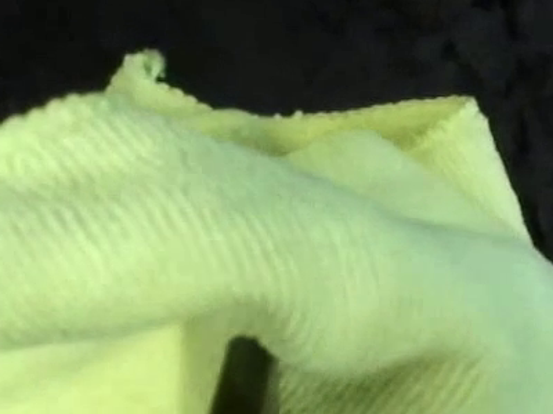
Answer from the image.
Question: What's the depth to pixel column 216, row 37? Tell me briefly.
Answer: I'd say 218 millimetres.

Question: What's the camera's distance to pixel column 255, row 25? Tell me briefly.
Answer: Estimated at 218 millimetres.

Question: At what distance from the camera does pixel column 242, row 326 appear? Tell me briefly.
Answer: 140 millimetres.

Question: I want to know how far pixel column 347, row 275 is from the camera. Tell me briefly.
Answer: Roughly 138 millimetres from the viewpoint.

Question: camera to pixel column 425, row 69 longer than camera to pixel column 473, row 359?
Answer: yes

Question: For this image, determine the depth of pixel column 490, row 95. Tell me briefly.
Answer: It's roughly 216 millimetres from the lens.

